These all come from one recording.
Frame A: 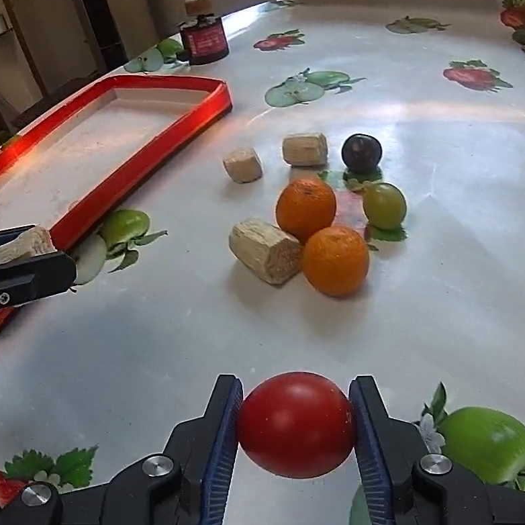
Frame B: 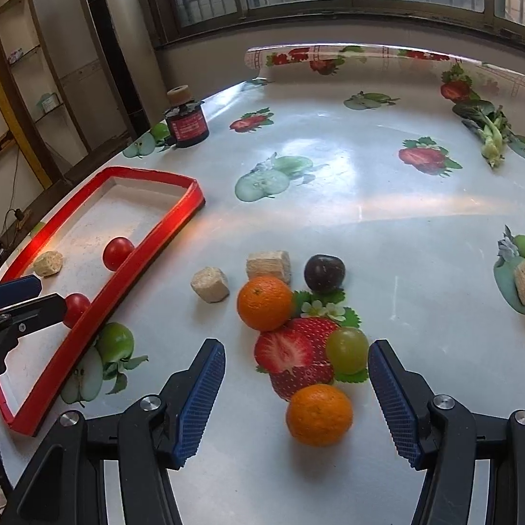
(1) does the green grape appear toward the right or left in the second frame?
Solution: right
